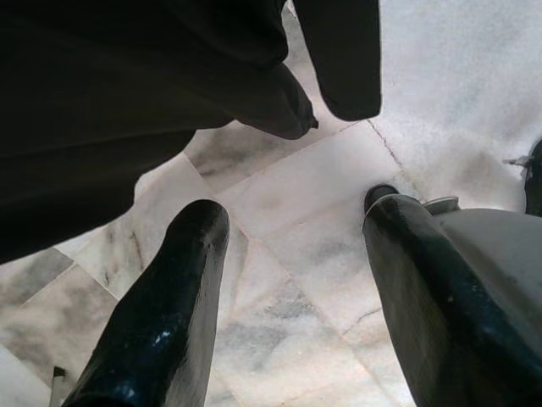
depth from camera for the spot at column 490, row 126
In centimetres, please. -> 54
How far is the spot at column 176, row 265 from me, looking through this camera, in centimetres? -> 7
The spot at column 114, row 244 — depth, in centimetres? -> 69
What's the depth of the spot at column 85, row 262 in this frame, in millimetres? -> 707
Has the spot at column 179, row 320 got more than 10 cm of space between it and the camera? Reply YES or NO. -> NO
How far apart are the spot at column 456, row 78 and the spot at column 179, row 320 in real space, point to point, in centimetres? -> 61
